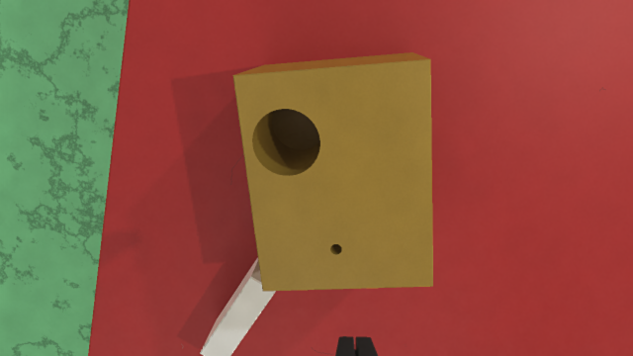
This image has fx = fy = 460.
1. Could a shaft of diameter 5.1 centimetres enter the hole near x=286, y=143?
no
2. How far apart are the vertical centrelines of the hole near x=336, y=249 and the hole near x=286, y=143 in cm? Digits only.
6.0
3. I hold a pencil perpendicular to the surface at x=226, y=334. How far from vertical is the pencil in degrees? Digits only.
0
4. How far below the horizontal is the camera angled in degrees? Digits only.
72
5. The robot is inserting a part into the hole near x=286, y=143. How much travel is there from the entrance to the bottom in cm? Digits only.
5.2
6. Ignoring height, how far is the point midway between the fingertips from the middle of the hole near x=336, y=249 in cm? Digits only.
2.4
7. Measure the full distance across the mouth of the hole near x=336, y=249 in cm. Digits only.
0.6
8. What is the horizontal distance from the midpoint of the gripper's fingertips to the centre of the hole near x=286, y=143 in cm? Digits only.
4.8
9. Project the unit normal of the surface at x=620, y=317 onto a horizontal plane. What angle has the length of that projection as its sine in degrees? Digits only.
0
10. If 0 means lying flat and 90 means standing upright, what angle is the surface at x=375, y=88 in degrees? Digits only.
0
